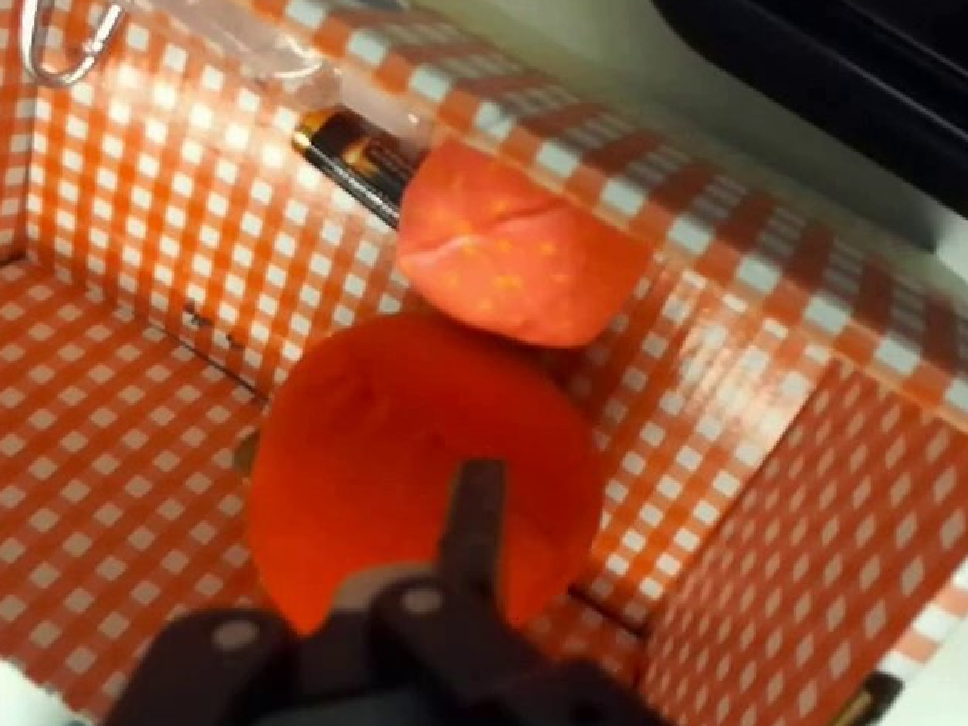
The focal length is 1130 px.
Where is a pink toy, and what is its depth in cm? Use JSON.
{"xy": [520, 246], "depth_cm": 21.6}
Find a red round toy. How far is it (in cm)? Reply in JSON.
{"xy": [422, 454], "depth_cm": 23.4}
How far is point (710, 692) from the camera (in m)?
0.237
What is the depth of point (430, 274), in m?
0.227
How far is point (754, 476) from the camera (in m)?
0.272
